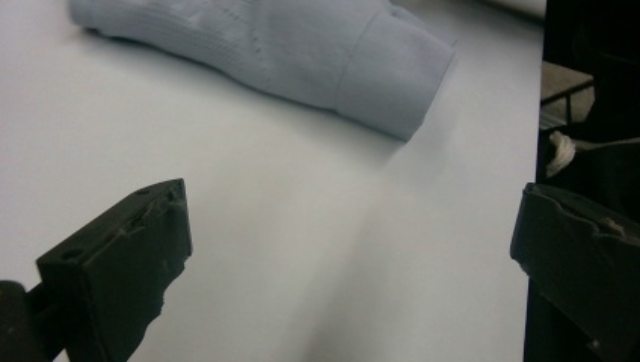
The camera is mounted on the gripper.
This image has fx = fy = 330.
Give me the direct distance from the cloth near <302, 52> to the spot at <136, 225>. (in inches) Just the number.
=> 7.0
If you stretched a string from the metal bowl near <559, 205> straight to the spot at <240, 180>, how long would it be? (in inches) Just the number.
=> no metal bowl in this image
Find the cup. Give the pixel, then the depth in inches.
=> no cup in view
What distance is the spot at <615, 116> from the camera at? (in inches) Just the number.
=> 12.0
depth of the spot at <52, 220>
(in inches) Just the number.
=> 6.7
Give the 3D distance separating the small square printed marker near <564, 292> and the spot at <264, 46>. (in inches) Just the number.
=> not in the image
